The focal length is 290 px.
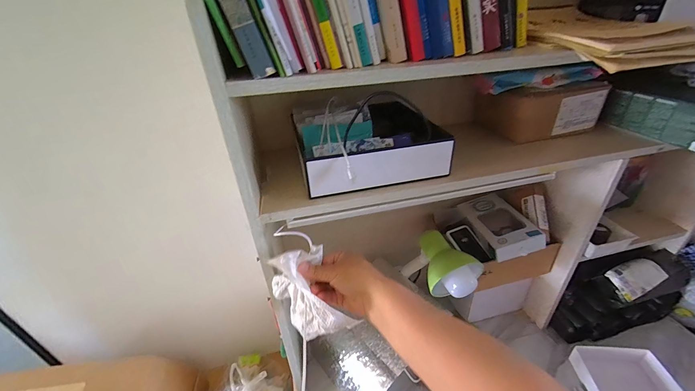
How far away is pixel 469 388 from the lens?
0.945ft

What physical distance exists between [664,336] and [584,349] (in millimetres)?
205

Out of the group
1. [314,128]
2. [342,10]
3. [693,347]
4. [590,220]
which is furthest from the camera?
[693,347]

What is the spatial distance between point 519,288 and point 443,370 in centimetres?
57.6

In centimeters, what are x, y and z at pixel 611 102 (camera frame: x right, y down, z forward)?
(46.9, -16.5, 52.3)

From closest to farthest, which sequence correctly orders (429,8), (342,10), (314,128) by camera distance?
(342,10) → (429,8) → (314,128)

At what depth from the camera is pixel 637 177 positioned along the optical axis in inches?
24.95

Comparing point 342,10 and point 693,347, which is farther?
point 693,347

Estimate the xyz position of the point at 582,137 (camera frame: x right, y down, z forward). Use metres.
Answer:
(0.426, -0.105, 0.534)

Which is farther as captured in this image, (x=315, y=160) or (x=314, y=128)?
(x=314, y=128)

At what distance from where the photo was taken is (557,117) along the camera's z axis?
512mm

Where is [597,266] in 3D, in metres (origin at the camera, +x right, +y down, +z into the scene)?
(0.572, 0.162, 0.674)

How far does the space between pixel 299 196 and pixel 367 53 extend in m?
0.21

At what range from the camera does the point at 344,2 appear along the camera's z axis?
1.026 ft

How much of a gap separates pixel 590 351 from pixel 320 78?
0.78m

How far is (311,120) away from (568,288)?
0.67m

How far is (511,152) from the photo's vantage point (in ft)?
1.79

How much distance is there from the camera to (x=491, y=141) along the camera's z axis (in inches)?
22.57

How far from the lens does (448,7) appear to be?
0.35 metres

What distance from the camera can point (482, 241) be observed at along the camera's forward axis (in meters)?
0.65

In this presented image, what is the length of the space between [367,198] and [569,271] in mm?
502

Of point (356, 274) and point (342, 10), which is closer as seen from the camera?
point (342, 10)

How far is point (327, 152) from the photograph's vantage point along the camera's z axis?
1.376 ft
